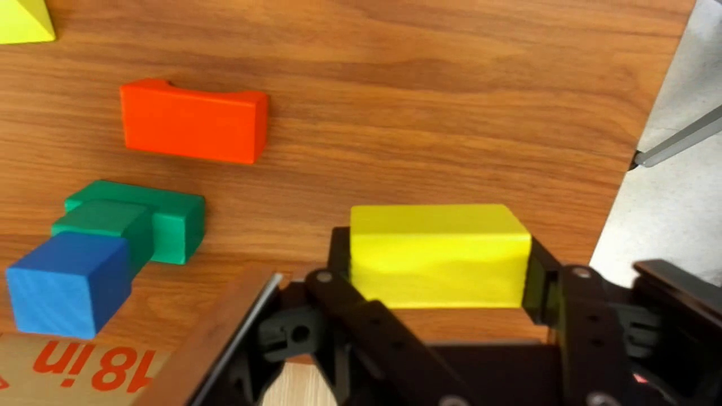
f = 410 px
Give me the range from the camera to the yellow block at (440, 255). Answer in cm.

14.1 centimetres

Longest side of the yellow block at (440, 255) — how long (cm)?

6.1 centimetres

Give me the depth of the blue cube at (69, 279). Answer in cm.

15.6 centimetres

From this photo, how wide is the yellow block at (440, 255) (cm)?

3.7 centimetres

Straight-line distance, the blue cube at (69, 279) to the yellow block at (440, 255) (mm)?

138 millimetres

